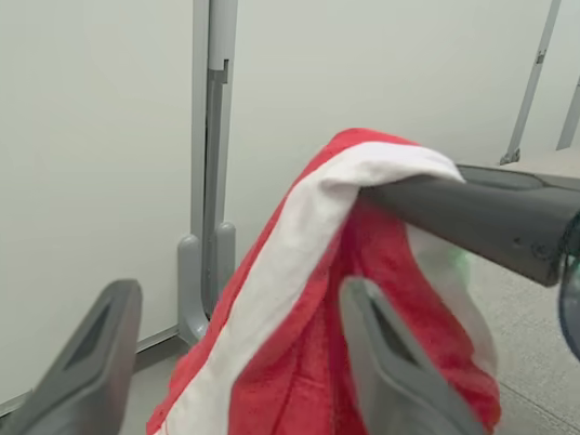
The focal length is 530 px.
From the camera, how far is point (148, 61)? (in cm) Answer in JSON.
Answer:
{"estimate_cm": 67.1}
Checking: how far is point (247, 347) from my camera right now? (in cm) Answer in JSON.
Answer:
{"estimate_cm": 16.4}
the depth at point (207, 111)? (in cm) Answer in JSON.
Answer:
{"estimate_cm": 77.1}
